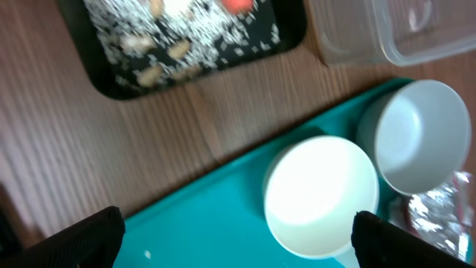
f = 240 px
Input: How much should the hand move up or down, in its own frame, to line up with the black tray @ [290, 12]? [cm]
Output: up: 7.6cm
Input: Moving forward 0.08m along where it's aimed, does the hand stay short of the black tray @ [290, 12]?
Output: yes
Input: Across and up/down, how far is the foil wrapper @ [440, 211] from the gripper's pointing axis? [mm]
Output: right: 227mm / down: 124mm
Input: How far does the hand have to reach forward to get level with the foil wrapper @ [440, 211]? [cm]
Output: about 13.4cm
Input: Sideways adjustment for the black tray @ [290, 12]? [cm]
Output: right: 4.9cm
